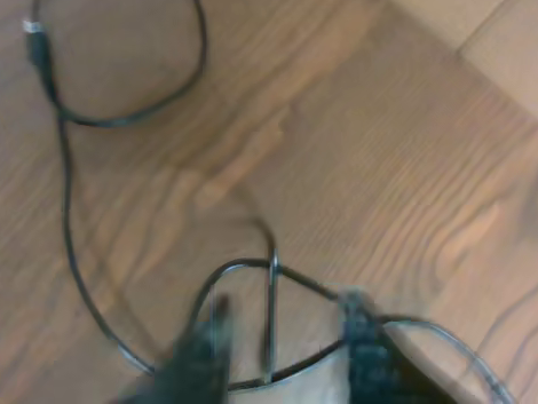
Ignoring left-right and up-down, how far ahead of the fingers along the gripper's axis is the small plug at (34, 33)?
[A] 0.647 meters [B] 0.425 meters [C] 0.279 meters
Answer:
[C] 0.279 meters
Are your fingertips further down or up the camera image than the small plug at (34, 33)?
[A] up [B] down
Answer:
[B] down
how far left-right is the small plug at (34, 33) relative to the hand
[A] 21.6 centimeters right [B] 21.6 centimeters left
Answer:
[B] 21.6 centimeters left
